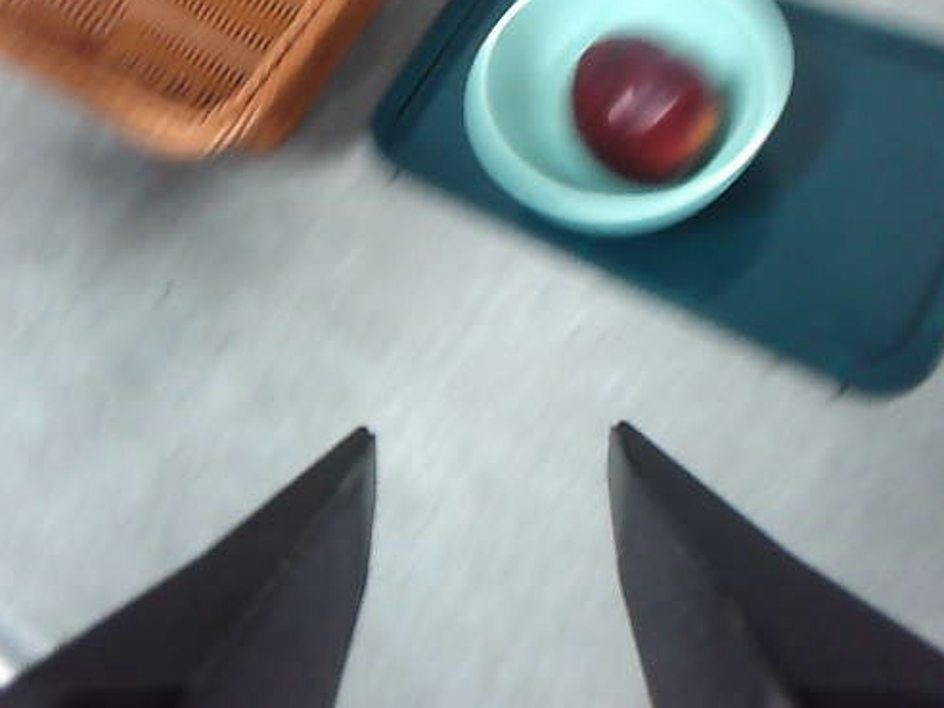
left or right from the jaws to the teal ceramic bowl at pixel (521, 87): right
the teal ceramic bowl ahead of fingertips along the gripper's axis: 26.8 cm
